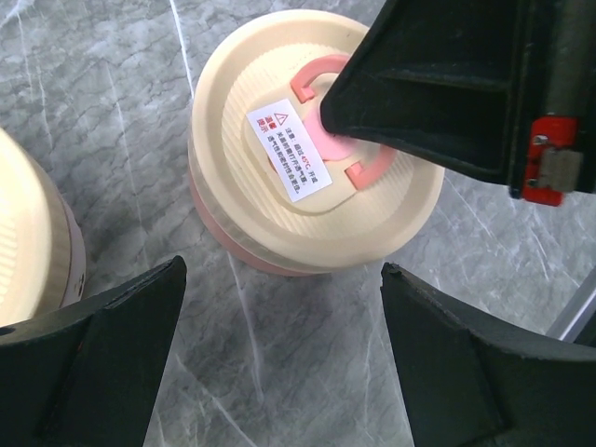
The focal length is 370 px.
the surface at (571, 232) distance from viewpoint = 11 inches
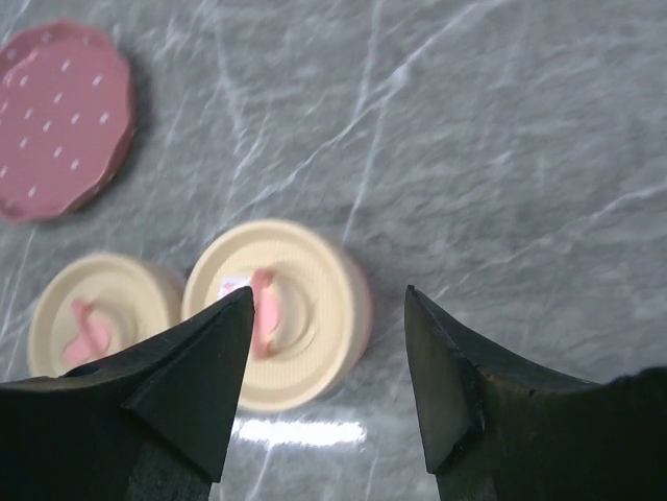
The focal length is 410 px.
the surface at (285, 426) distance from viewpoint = 12 inches
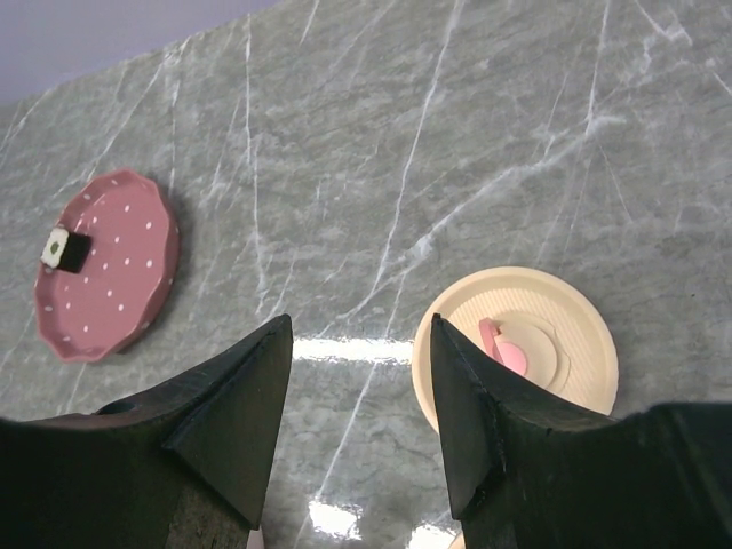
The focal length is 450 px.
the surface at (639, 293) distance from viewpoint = 10 inches
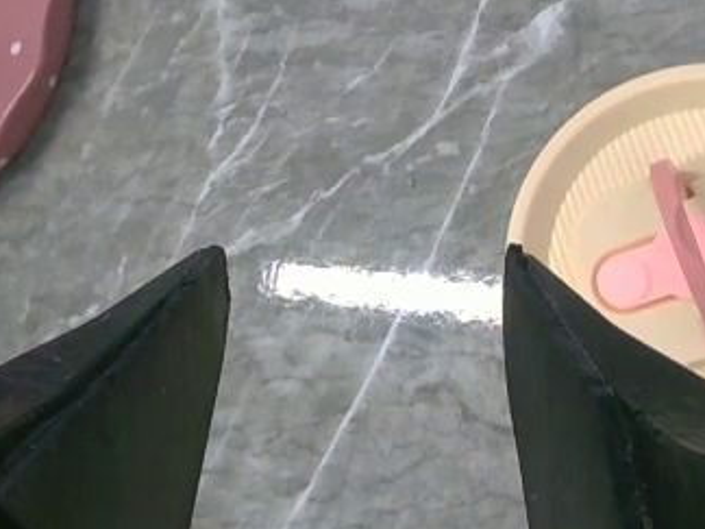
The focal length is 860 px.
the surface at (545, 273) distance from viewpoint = 5 inches
